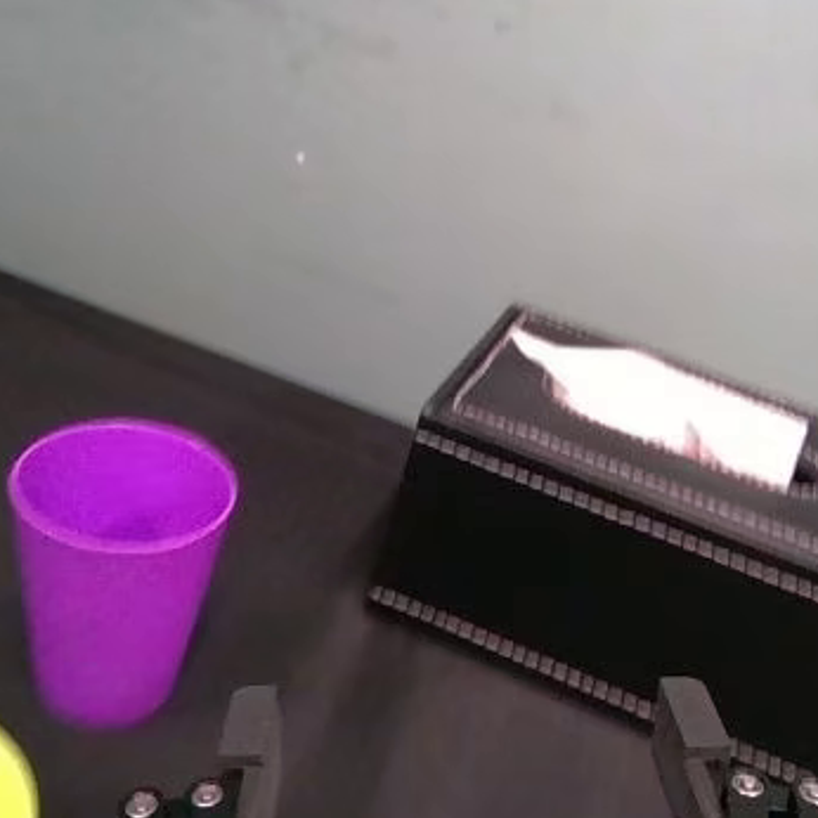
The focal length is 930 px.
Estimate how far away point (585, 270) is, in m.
0.692
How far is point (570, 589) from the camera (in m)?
0.328
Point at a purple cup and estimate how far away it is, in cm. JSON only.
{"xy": [124, 504], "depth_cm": 30.7}
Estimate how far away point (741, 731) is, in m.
0.328
